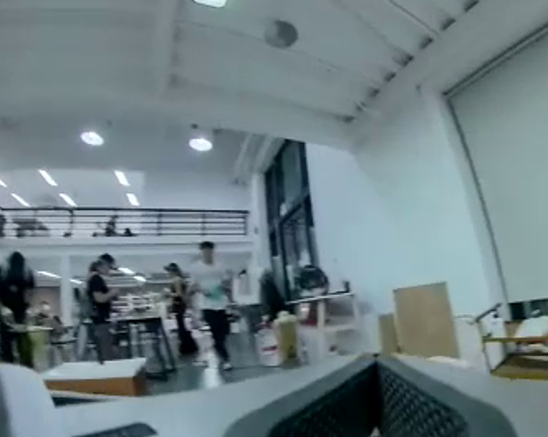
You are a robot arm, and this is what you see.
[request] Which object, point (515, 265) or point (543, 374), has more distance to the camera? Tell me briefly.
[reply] My answer is point (515, 265).
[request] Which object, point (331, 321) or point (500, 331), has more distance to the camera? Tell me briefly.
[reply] My answer is point (331, 321).
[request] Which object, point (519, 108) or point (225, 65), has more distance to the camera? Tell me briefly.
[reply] My answer is point (225, 65).
